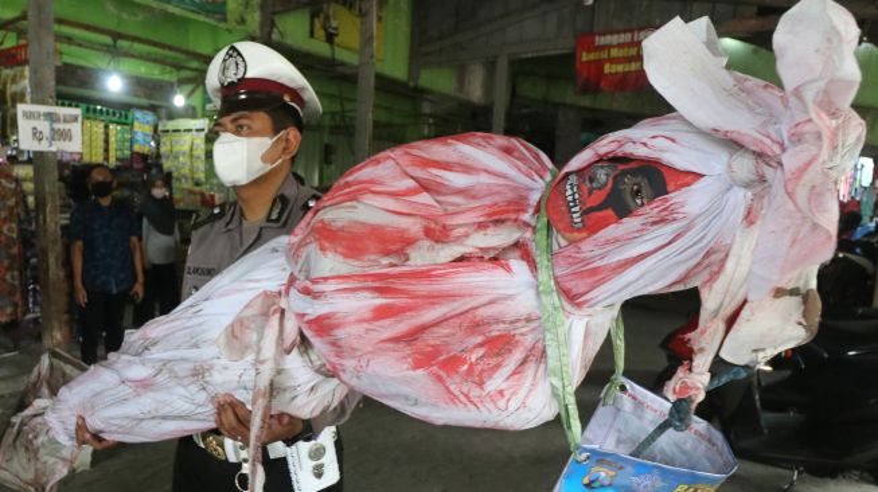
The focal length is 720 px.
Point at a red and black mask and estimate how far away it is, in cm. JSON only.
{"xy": [609, 194], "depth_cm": 112.8}
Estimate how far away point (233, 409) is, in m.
1.400
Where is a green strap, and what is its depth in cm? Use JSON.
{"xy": [557, 334], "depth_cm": 116.8}
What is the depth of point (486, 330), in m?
1.191
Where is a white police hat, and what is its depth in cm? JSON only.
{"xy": [258, 82], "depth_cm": 164.9}
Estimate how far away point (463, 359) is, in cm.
120.0
